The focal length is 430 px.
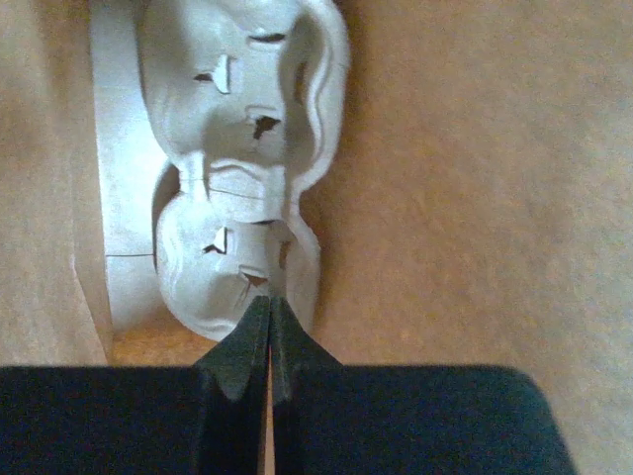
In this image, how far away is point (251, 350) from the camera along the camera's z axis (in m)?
0.09

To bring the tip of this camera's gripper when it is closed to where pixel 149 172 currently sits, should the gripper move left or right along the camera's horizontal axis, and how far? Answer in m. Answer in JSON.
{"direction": "left", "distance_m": 0.090}

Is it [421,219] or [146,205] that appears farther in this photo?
[146,205]

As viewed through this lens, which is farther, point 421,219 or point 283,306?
point 421,219

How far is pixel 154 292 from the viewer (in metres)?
0.30

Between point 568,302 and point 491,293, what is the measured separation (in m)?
0.03

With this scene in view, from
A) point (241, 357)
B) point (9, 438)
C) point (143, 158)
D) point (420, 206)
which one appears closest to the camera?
point (9, 438)

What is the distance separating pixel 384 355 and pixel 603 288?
0.10 m

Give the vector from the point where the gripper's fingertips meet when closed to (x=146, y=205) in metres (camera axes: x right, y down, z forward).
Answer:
(-0.096, -0.042, 0.123)

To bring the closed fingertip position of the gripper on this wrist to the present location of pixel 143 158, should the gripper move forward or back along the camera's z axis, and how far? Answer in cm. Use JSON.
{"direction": "forward", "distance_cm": 10.9}

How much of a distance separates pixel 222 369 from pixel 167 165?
0.696 feet

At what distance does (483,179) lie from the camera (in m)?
0.15

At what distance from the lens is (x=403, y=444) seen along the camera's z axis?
0.03m

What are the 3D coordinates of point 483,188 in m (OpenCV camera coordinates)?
(0.056, -0.016, 0.148)

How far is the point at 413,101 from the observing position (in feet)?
0.57

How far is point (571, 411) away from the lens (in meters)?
0.12

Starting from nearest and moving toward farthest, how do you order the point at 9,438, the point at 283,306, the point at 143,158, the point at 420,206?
the point at 9,438, the point at 283,306, the point at 420,206, the point at 143,158

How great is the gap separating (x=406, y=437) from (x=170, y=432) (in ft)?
0.06

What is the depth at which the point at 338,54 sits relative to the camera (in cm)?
20.5

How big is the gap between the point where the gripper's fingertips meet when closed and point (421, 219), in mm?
71

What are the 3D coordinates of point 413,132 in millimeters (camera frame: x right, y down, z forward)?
(39, -43, 177)

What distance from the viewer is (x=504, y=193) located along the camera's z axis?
0.14 meters

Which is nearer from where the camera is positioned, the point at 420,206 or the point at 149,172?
the point at 420,206

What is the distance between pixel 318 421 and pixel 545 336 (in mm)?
123

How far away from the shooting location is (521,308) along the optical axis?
0.457 feet

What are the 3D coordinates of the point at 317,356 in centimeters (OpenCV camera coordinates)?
(0.0, 2.5, 8.9)
